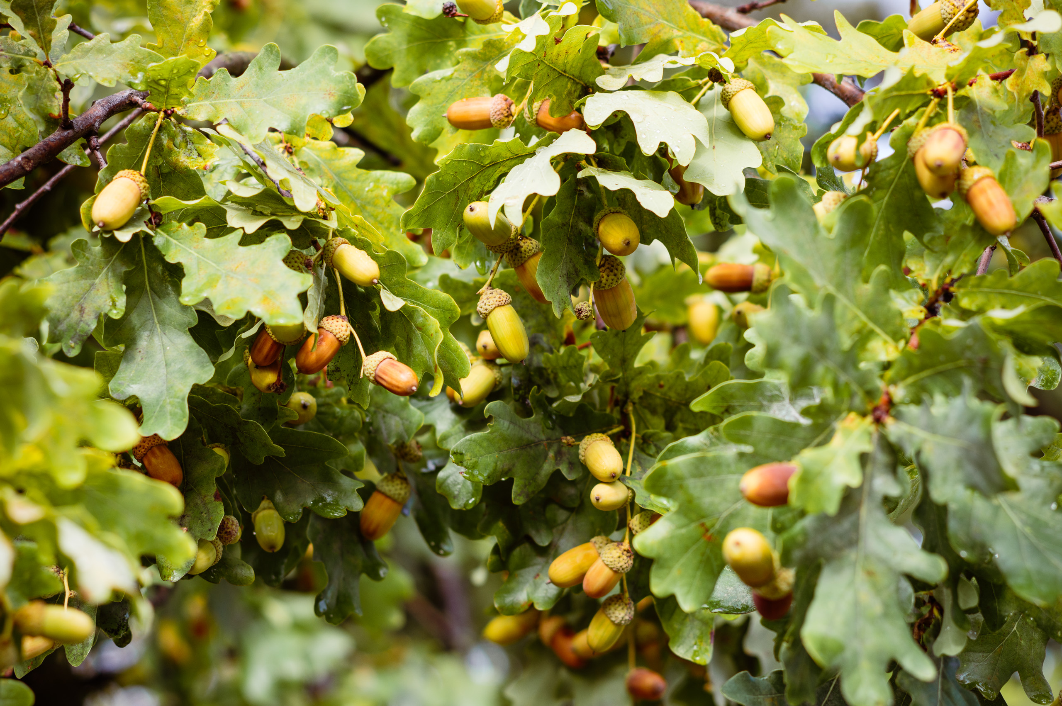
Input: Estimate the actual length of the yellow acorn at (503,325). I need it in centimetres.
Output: approximately 3.1 centimetres
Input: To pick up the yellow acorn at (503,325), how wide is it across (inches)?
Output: approximately 0.5 inches
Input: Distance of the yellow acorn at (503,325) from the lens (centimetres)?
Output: approximately 39.1 centimetres
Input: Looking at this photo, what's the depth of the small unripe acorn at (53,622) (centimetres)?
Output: approximately 28.3 centimetres
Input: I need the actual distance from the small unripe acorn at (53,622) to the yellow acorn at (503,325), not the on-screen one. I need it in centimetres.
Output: approximately 18.7 centimetres
